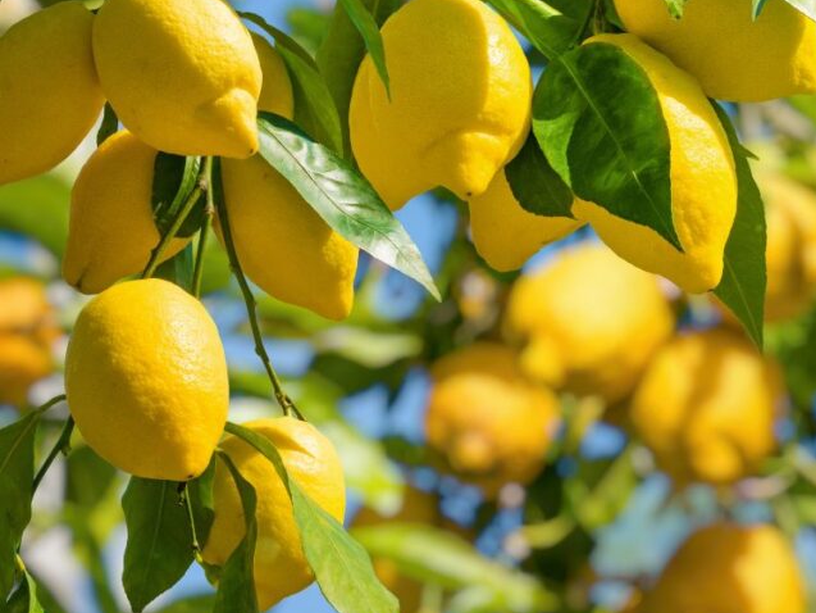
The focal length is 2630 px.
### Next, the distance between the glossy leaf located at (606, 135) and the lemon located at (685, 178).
40 millimetres

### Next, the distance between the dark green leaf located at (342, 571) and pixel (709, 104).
221 millimetres

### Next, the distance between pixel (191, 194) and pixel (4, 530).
145 millimetres

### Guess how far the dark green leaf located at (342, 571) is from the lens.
952 millimetres

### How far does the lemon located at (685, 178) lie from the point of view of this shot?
964 millimetres

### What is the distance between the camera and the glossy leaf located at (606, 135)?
939 millimetres

